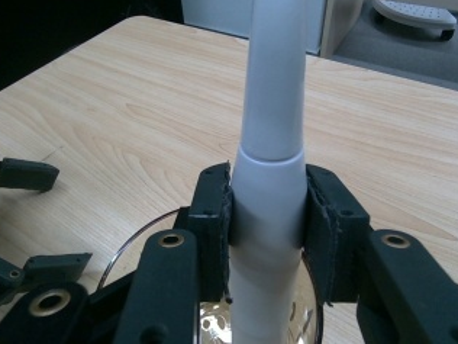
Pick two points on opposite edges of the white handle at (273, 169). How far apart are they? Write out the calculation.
Actual span: about 2.0 cm
Edges: (234, 169), (305, 170)
Span in pixels = sqrt((305 - 234)^2 + (170 - 169)^2) = 71 px
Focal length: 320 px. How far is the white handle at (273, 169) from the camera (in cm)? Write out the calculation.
Distance from the camera = focal length * actual span / span in pixels = 320 * 2.0 / 71 = 9.0 cm
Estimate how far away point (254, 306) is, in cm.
10.4
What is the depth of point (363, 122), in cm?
30.5
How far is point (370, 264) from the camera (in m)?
0.068
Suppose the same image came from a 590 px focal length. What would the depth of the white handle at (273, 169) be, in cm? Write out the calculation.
Distance from the camera = focal length * actual span / span in pixels = 590 * 2.0 / 71 = 16.6 cm
